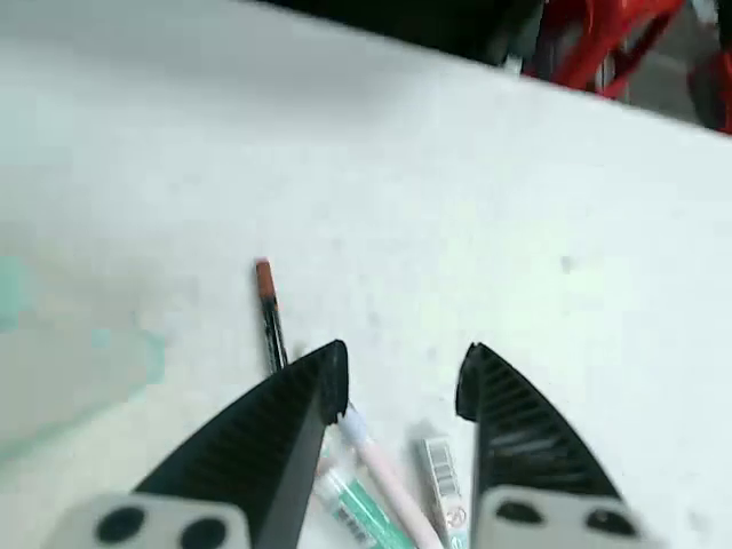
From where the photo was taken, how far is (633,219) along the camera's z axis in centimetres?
39.1

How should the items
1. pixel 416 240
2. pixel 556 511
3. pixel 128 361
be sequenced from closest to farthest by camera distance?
pixel 556 511 < pixel 128 361 < pixel 416 240

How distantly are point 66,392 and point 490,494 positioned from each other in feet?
0.873

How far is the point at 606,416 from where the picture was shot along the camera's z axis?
12.87 inches

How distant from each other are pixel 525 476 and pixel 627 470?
0.915 feet

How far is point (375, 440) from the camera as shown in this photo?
29.3 cm

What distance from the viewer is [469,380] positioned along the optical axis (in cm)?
11.9

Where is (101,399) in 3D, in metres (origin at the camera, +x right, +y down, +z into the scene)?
(-0.146, 0.066, 0.274)

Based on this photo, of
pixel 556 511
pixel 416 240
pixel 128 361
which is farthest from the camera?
pixel 416 240

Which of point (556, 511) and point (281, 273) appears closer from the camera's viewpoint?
point (556, 511)

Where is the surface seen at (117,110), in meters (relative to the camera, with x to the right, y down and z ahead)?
(-0.174, -0.110, 0.346)

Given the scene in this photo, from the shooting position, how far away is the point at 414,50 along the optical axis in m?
0.417

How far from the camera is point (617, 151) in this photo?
41.6 centimetres

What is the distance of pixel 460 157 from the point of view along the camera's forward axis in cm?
38.4

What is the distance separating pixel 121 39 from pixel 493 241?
11.88 inches

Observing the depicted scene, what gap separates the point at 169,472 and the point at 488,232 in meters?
0.306

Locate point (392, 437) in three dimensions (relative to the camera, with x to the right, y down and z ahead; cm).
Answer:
(0.9, 9.3, 29.6)

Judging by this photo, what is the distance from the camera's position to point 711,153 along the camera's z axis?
0.436 m

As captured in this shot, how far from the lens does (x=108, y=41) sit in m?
0.367

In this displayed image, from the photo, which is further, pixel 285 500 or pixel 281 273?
pixel 281 273

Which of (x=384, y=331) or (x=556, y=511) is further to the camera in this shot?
(x=384, y=331)

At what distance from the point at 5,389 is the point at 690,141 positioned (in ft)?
1.693

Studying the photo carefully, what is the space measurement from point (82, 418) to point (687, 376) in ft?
1.217
